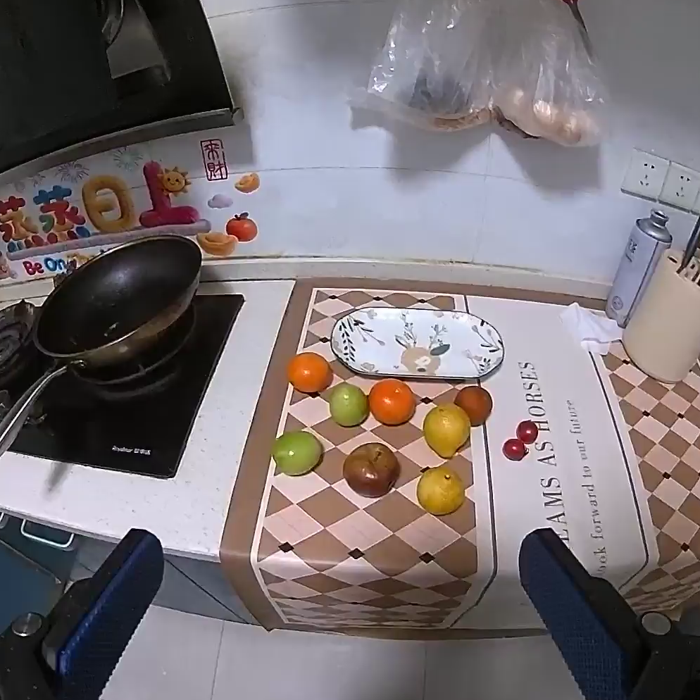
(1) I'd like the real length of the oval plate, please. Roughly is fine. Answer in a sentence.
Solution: The overall length of the oval plate works out to 28cm.
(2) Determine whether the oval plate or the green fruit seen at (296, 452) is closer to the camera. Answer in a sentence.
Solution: The nearer to the camera, of the oval plate and the green fruit seen at (296, 452), is the green fruit.
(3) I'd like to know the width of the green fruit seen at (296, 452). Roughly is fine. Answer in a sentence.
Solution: The green fruit seen at (296, 452) has a width of 6cm.
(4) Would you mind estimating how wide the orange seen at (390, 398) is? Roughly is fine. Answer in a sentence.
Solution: Edge to edge, the orange seen at (390, 398) spans 6cm.
